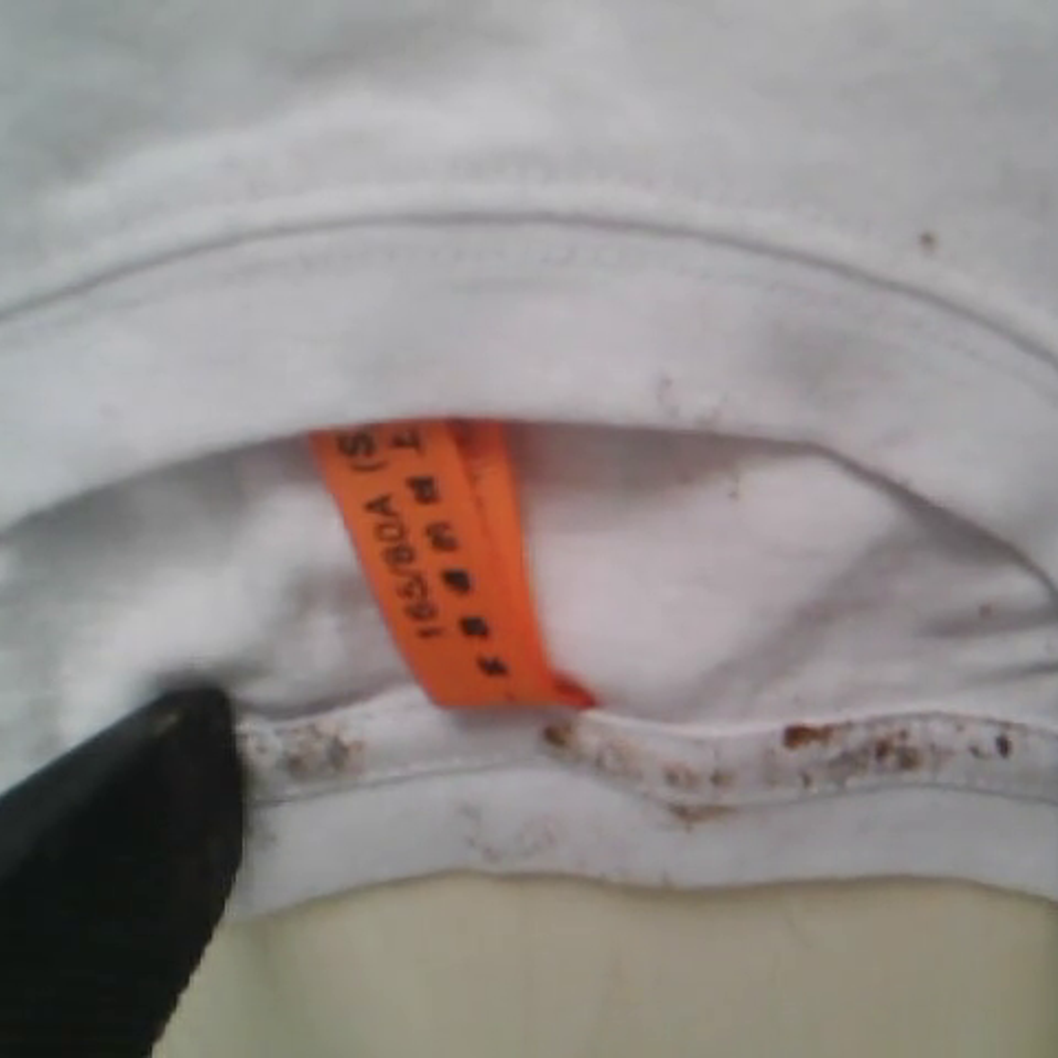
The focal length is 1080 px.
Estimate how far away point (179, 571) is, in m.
0.111
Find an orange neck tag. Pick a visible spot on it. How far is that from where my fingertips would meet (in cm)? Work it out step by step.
Where the fingertips would meet: at (672, 769), depth: about 12.0 cm
Orange neck tag: at (452, 565), depth: about 10.6 cm
Forward = object depth - fingertip depth = 10.6 - 12.0 = -1.4 cm
Right of the fingertips: about -2.2 cm
Down from the fingertips: about -2.4 cm
Distance = sqrt(forward^2 + right^2 + down^2) = sqrt((-1.4)^2 + (-2.2)^2 + (-2.4)^2) = 3.5 cm
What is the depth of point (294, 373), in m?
0.099
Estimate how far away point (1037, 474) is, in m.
0.105
